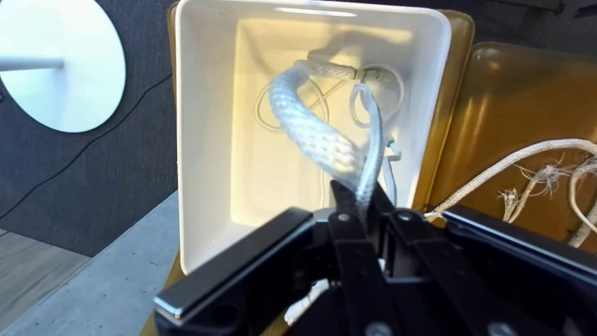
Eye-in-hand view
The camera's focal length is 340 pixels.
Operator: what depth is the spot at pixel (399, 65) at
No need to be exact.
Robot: approx. 495 millimetres
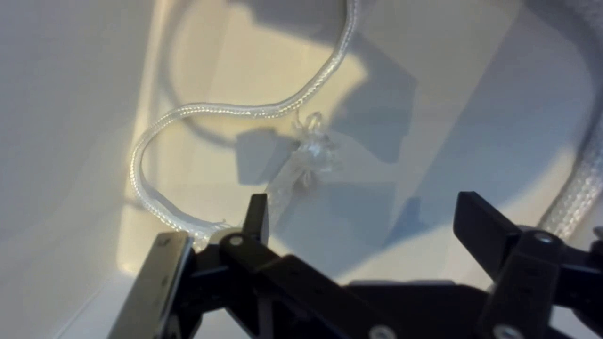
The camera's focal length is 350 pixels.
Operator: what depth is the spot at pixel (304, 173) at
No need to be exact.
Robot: approx. 208 millimetres
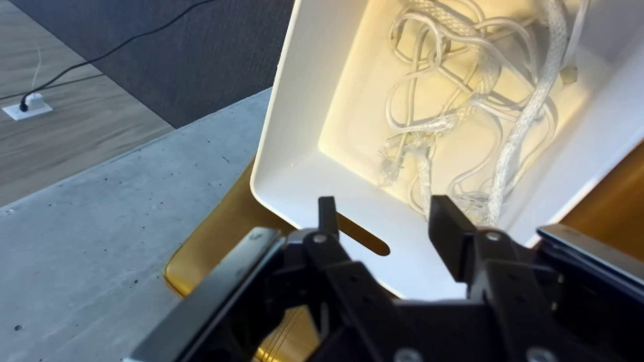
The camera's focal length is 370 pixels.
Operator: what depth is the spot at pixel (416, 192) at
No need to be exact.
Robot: approx. 535 millimetres
